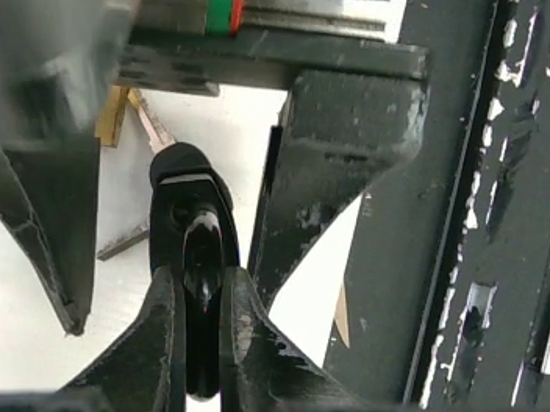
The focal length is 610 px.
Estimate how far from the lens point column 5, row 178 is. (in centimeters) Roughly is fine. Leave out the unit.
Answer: 13
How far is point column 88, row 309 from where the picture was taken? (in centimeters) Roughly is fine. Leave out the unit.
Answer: 20
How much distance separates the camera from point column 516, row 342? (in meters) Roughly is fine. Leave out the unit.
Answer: 0.27
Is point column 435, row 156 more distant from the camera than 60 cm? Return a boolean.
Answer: false
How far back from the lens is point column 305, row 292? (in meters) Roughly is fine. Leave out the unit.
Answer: 0.27
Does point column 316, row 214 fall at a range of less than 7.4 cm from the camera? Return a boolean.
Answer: false
